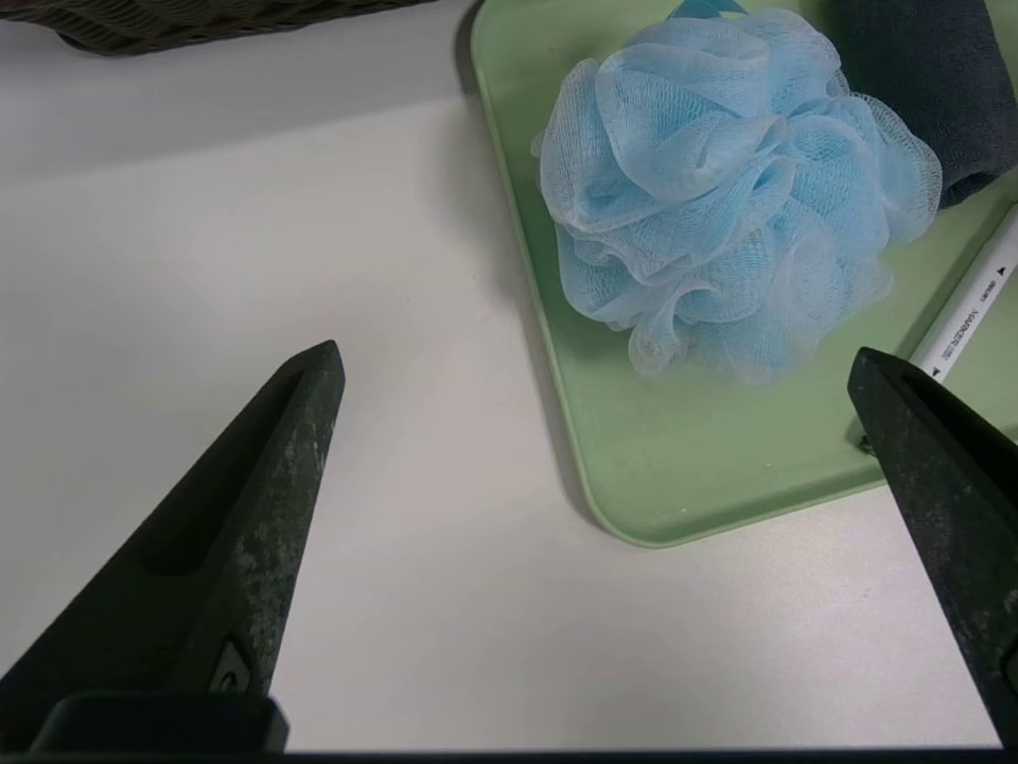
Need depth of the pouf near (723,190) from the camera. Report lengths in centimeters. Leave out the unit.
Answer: 21.3
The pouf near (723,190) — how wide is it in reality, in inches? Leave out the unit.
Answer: 5.3
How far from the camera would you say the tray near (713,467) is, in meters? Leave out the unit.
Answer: 0.316
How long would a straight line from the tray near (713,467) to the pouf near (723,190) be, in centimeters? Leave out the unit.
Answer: 14.4
